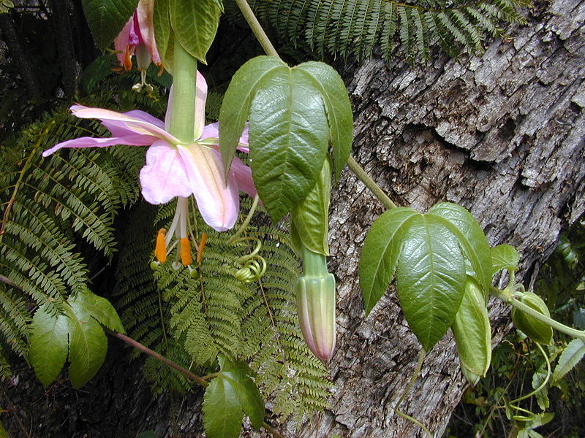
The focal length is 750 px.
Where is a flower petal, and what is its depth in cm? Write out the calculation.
Location: (99, 142)
Edge pixels: (42, 152), (151, 141)
Apparent size = √((151 − 42)² + (152 − 141)²) = 110 px
Real size ≈ 5.6 cm
Distance = focal length × real size ÷ apparent size = 750 × 5.6 ÷ 110 = 38.2 cm
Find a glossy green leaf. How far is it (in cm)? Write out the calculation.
Location: (286, 139)
Edge pixels: (280, 218), (290, 71)
Apparent size = √((290 − 280)² + (218 − 71)²) = 147 px
Real size ≈ 7.1 cm
Distance = focal length × real size ÷ apparent size = 750 × 7.1 ÷ 147 = 36.2 cm
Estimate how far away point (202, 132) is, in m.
0.431
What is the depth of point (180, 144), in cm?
40.6
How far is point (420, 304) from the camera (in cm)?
40.3
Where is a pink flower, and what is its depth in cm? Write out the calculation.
Location: (177, 162)
Edge pixels: (74, 105), (253, 196)
Apparent size = √((253 − 74)² + (196 − 105)²) = 201 px
Real size ≈ 10.4 cm
Distance = focal length × real size ÷ apparent size = 750 × 10.4 ÷ 201 = 38.8 cm
